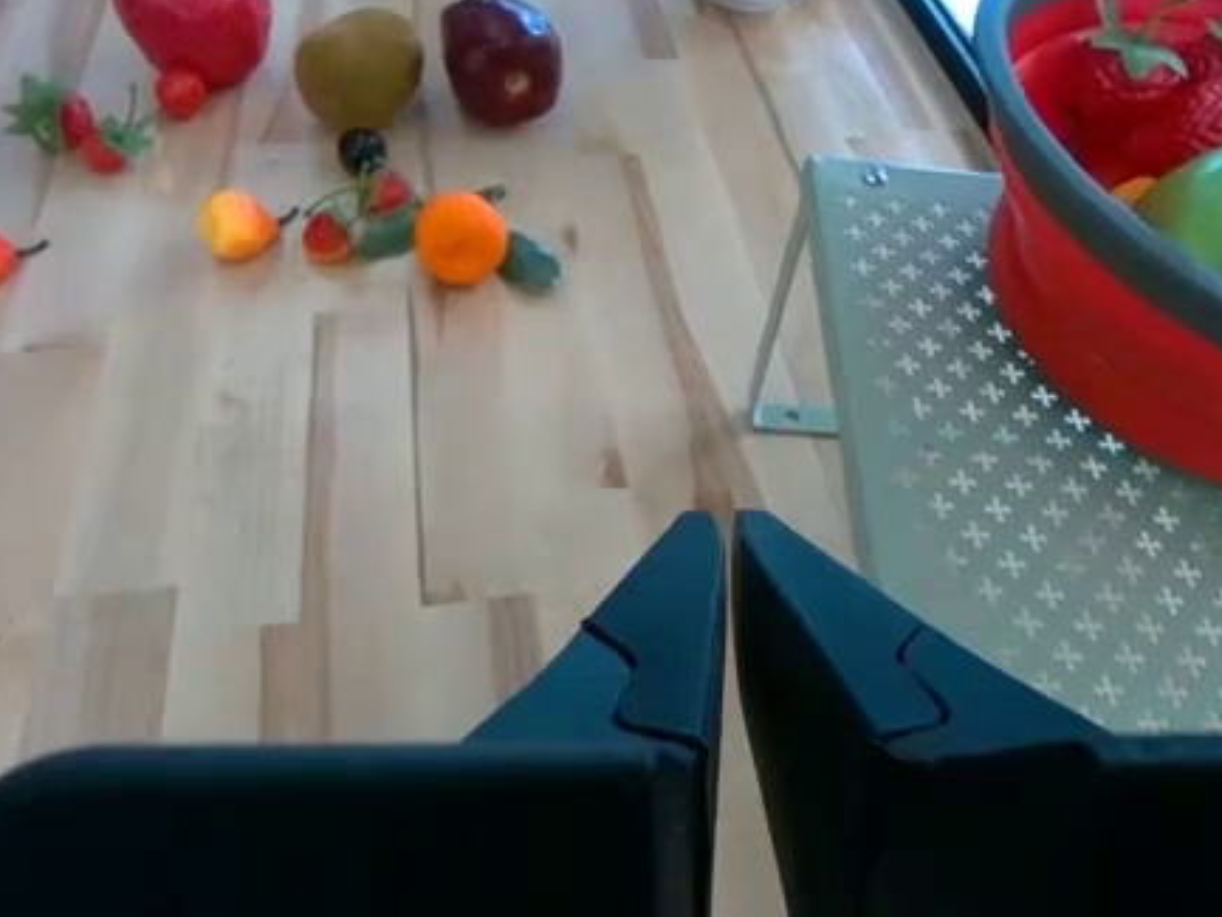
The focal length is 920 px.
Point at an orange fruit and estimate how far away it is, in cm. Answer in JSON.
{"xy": [458, 229], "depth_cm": 42.5}
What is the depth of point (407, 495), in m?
0.375
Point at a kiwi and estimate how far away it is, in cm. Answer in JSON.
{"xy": [359, 57], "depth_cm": 47.7}
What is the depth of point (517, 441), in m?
0.397
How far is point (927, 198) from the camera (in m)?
0.315
